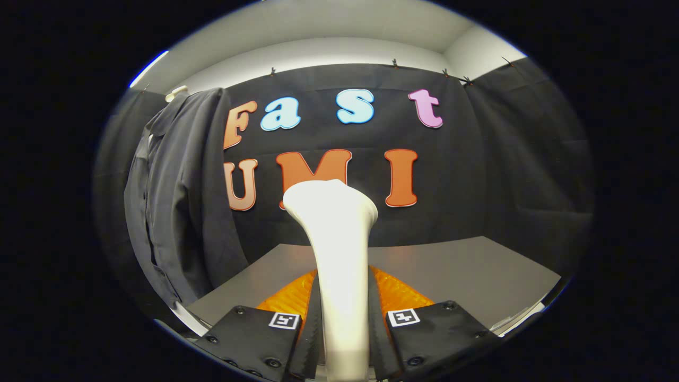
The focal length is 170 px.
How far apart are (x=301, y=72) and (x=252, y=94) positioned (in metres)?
0.35

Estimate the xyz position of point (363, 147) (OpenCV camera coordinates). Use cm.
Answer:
(9.5, -28.8, 83.1)

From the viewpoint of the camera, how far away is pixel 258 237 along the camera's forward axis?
0.89 m

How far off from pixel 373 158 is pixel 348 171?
0.14m

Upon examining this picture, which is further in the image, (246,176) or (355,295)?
(246,176)

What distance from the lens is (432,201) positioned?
2.836 ft

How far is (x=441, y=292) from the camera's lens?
0.19 metres

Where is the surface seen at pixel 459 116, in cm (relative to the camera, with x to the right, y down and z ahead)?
(73.1, -59.0, 80.5)

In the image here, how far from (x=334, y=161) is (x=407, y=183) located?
0.39 meters

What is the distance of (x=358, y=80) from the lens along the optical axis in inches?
31.22

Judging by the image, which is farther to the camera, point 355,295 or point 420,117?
point 420,117

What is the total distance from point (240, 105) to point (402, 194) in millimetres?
1172

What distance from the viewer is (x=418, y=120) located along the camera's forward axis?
0.82 m

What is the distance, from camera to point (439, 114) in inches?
31.91

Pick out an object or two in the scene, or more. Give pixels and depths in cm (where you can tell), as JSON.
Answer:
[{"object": "white hanger", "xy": [175, 93]}, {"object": "dark grey shirt", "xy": [181, 201]}, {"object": "grey table", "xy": [455, 270], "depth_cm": 24.4}, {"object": "white garment steamer", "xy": [339, 260]}]

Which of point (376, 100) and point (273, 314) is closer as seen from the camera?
point (273, 314)

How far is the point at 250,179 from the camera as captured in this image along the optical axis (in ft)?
2.79

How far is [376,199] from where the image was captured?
2.838ft
